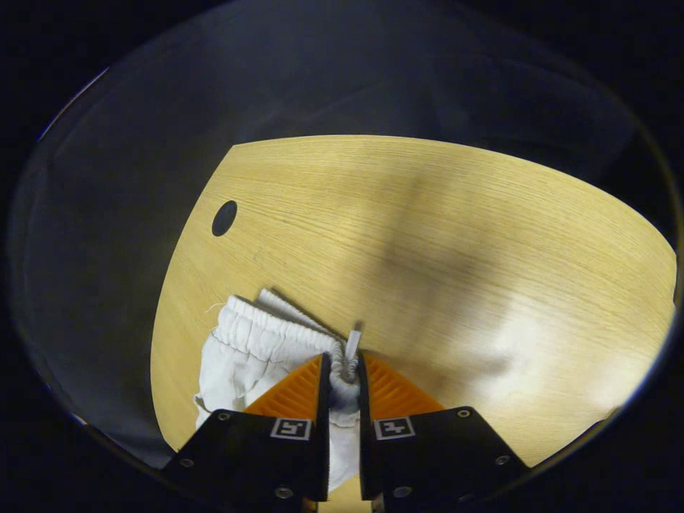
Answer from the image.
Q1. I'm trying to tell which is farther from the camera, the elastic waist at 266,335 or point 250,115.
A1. point 250,115

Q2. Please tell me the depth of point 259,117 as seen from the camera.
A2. about 33.8 centimeters

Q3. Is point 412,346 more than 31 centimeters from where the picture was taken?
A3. no

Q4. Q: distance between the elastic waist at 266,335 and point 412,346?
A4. about 10.6 centimeters

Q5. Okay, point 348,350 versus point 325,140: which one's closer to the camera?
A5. point 348,350

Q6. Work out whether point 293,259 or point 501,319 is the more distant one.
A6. point 293,259

